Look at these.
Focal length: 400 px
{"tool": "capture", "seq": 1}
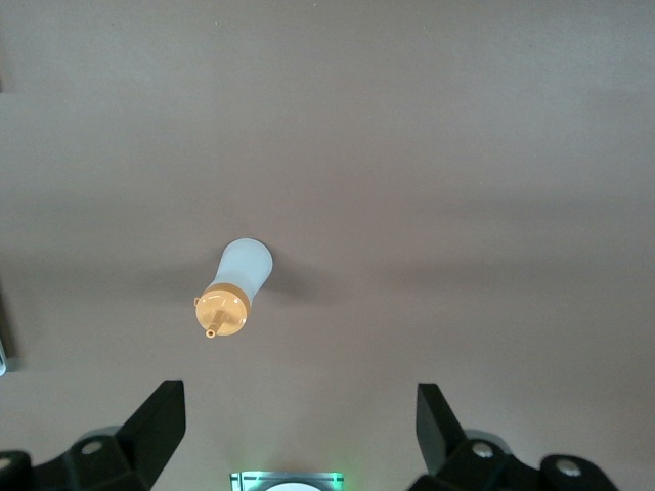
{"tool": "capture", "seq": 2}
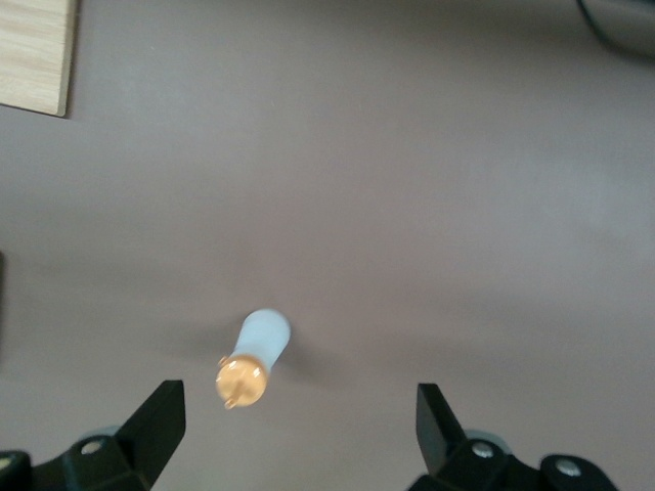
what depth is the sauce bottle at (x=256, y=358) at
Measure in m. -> That's 0.445m.
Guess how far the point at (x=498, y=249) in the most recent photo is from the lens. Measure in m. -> I'd estimate 0.559m.
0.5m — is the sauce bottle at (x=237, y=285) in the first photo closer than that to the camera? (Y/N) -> Y.
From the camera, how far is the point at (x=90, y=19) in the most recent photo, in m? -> Roughly 0.523m from the viewpoint.
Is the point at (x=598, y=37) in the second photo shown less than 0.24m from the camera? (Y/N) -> N.
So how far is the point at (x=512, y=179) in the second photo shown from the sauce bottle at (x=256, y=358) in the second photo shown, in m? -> It's about 0.411m.
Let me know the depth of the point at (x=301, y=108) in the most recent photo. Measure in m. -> Roughly 0.535m.
